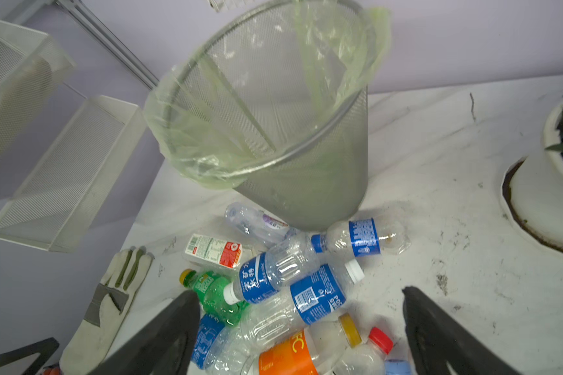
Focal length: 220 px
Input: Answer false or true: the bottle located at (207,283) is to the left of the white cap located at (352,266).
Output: true
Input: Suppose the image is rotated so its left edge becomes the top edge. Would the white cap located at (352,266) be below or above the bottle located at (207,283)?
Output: below
